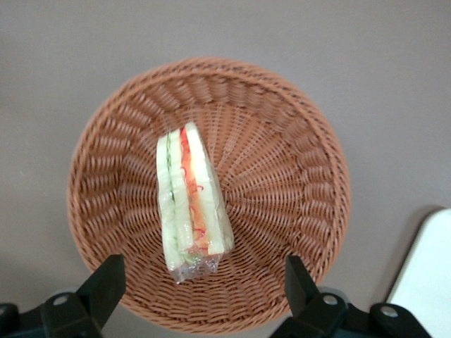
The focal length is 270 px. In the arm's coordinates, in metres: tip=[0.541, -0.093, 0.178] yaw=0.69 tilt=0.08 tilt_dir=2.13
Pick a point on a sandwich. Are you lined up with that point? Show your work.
Sandwich: at (190, 201)
Spot straight below the gripper: (211, 228)
Gap right in the picture: about -0.018 m
Gap up in the picture: about 0.022 m
Picture right, in the arm's axes = (cos(yaw), sin(yaw)) = (cos(0.69), sin(0.69)) = (0.771, 0.637)
Picture up, in the arm's axes = (-sin(yaw), cos(yaw)) = (-0.637, 0.771)
Move = gap right * picture right + gap up * picture up = -0.018 * (0.771, 0.637) + 0.022 * (-0.637, 0.771) = (-0.028, 0.005) m
New position = tip + move = (0.541, -0.093) + (-0.028, 0.005) = (0.513, -0.088) m
Distance to move = sqrt((-0.028)^2 + 0.005^2) = 0.028 m
Lined up (within 0.02 m)? 0.028 >= 0.02, so no
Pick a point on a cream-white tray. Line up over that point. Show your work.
Cream-white tray: at (428, 274)
Spot straight below the gripper: (211, 228)
Gap right in the picture: about 0.274 m
Gap up in the picture: about -0.097 m
Picture right, in the arm's axes = (cos(yaw), sin(yaw)) = (cos(0.69), sin(0.69)) = (0.771, 0.637)
Picture up, in the arm's axes = (-sin(yaw), cos(yaw)) = (-0.637, 0.771)
Move = gap right * picture right + gap up * picture up = 0.274 * (0.771, 0.637) + (-0.097) * (-0.637, 0.771) = (0.273, 0.100) m
New position = tip + move = (0.541, -0.093) + (0.273, 0.100) = (0.814, 0.007) m
Distance to move = sqrt(0.273^2 + 0.100^2) = 0.291 m
Already lined up (within 0.02 m)? 0.291 >= 0.02, so no
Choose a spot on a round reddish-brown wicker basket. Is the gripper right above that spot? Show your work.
Round reddish-brown wicker basket: at (296, 169)
Spot straight below the gripper: (211, 228)
Gap right in the picture: about 0.095 m
Gap up in the picture: about 0.042 m
Picture right, in the arm's axes = (cos(yaw), sin(yaw)) = (cos(0.69), sin(0.69)) = (0.771, 0.637)
Picture up, in the arm's axes = (-sin(yaw), cos(yaw)) = (-0.637, 0.771)
Move = gap right * picture right + gap up * picture up = 0.095 * (0.771, 0.637) + 0.042 * (-0.637, 0.771) = (0.046, 0.093) m
New position = tip + move = (0.541, -0.093) + (0.046, 0.093) = (0.587, 0.000) m
Distance to move = sqrt(0.046^2 + 0.093^2) = 0.104 m
Lined up (within 0.02 m)? 0.104 >= 0.02, so no
